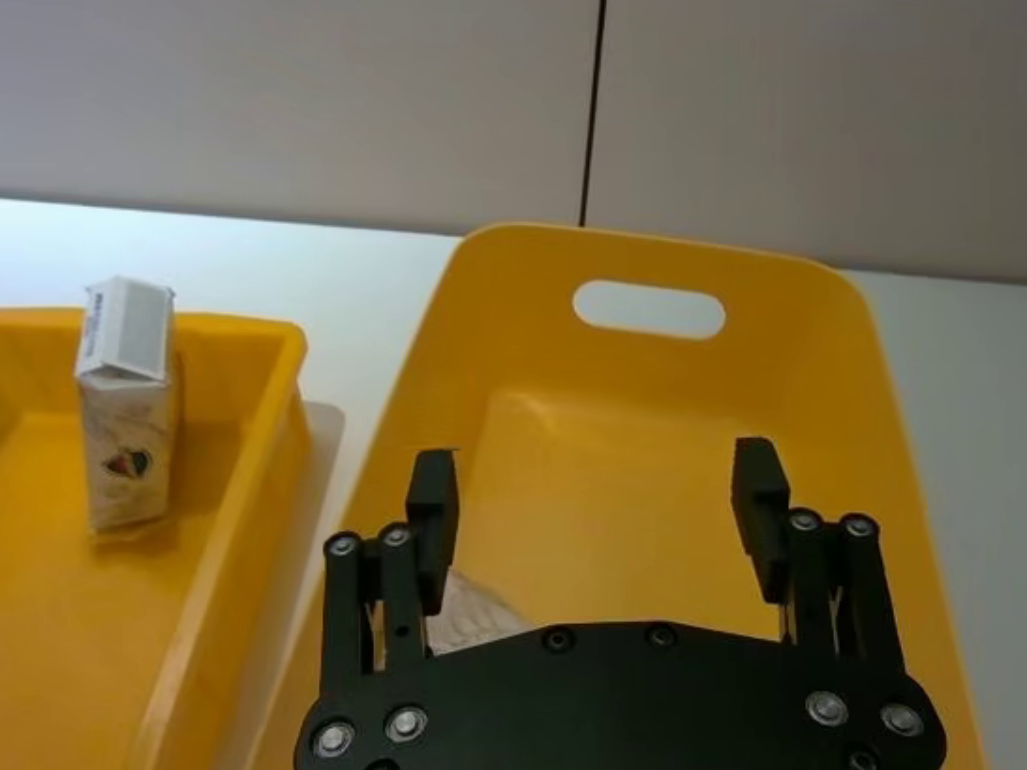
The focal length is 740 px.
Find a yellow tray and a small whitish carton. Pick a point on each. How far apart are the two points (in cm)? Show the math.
Yellow tray: pixel (102, 650), depth ≈ 31.9 cm
Small whitish carton: pixel (122, 365), depth ≈ 30.0 cm
Gap in the image plane ≈ 12.7 cm
Depth gap = 31.9 - 30.0 = 1.9 cm
Total distance = √(gap in the image plane² + depth gap²) = √(12.7² + 1.9²) = 12.8 cm
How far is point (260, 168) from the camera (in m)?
0.527
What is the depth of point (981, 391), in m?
0.491
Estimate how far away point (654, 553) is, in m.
0.383
